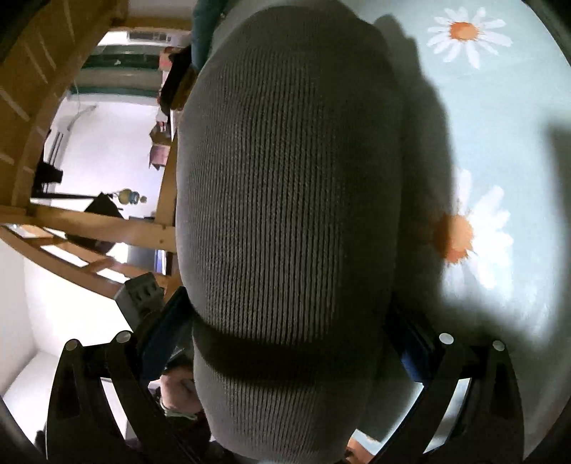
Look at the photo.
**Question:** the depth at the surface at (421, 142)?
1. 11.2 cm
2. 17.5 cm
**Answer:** 1

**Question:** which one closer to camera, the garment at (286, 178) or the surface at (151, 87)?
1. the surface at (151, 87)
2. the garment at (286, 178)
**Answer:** 2

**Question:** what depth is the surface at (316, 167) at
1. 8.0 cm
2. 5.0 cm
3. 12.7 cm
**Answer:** 1

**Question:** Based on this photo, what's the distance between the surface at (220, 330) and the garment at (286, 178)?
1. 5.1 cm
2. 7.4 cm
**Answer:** 2

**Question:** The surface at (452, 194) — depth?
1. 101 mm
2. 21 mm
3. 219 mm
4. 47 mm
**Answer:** 1

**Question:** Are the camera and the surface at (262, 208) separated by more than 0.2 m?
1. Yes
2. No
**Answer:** 2

